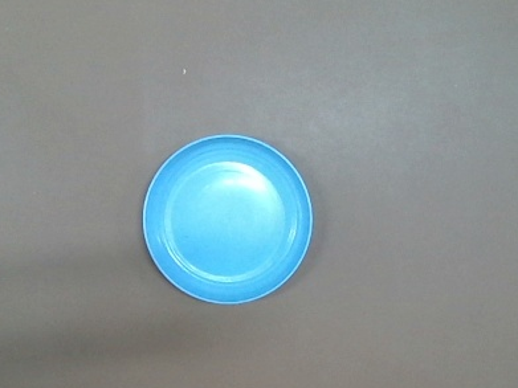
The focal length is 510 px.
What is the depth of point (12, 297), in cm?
63.8
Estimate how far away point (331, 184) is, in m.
0.607
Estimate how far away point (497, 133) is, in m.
0.593
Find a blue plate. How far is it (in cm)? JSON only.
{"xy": [228, 211], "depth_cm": 60.6}
